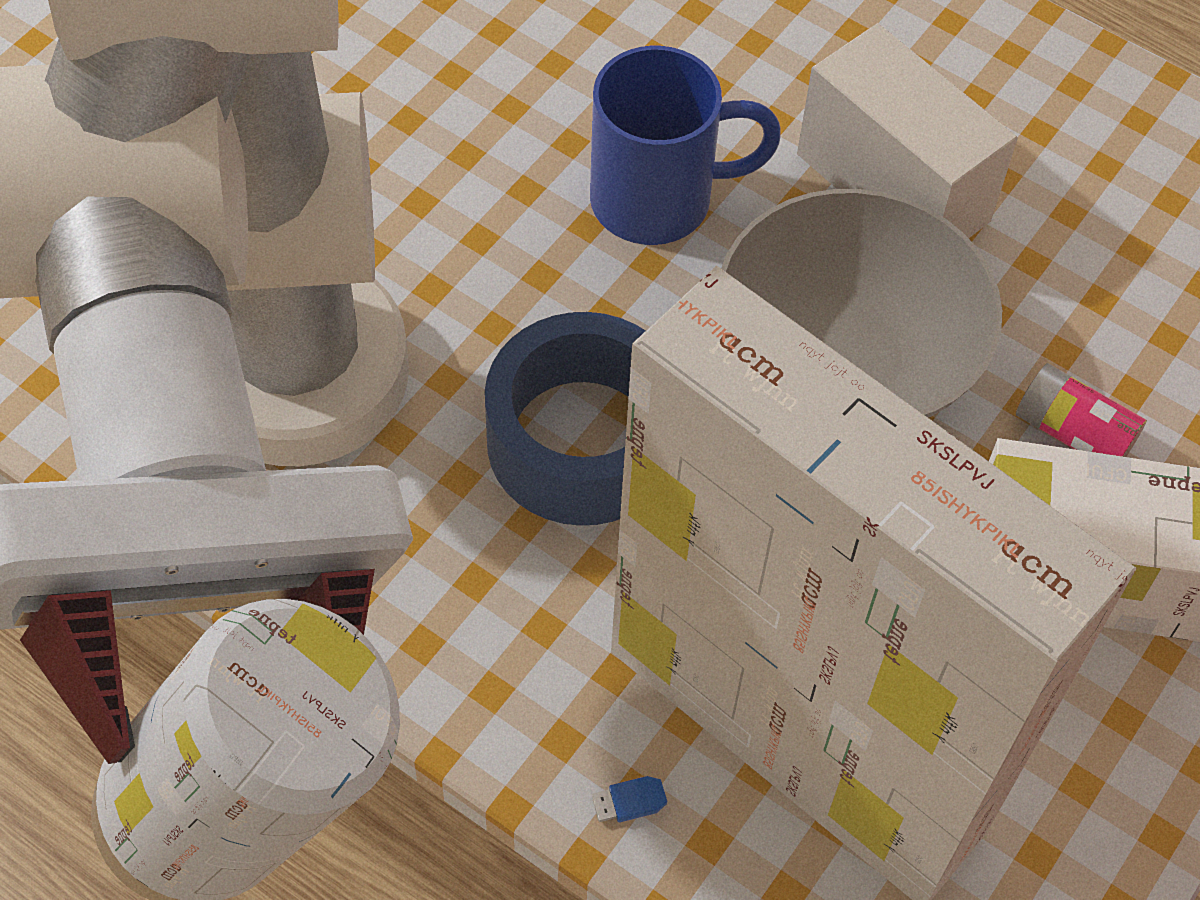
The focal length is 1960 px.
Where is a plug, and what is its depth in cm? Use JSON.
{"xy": [630, 799], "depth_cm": 95.2}
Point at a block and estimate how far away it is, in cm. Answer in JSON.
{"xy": [903, 131], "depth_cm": 107.8}
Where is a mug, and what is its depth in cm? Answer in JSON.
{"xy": [663, 172], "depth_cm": 107.4}
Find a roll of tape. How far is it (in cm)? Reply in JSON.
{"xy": [536, 373], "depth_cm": 105.6}
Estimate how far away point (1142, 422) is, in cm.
104.0
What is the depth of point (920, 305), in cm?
109.8
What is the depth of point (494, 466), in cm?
104.2
